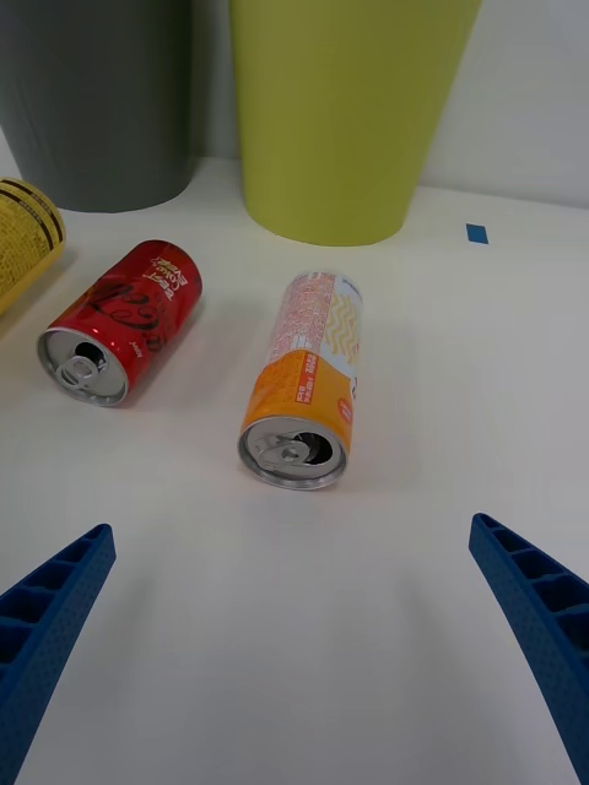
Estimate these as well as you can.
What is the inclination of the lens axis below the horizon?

approx. 45°

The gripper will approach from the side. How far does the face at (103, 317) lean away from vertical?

approx. 74°

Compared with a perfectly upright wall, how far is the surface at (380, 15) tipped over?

approx. 8°

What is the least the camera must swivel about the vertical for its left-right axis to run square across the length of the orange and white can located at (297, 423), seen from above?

approx. 3°

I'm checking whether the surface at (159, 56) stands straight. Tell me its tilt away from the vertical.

approx. 9°

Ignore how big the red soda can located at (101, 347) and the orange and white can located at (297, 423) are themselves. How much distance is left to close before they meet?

approx. 2.3 inches

